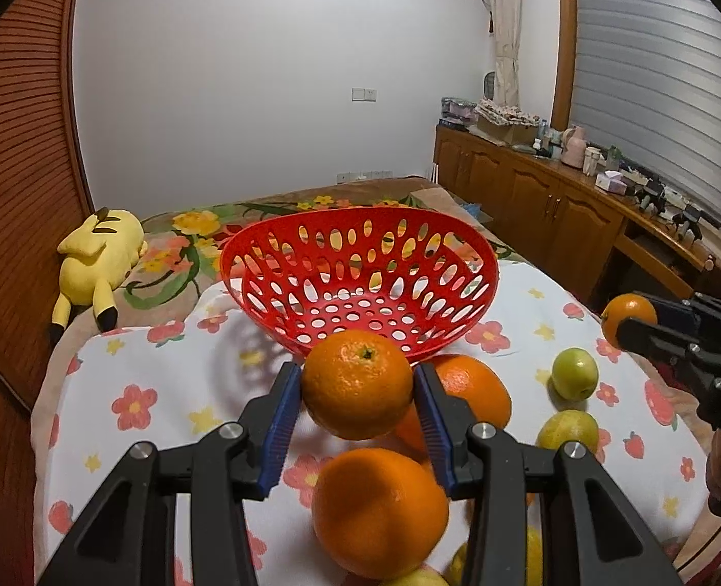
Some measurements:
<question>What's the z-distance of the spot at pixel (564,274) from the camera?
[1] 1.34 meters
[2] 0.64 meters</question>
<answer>[1]</answer>
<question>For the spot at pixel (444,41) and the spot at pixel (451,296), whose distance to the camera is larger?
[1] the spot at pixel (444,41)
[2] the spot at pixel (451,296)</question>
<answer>[1]</answer>
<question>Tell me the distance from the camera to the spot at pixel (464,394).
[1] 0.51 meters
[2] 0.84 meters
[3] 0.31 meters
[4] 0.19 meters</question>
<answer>[4]</answer>
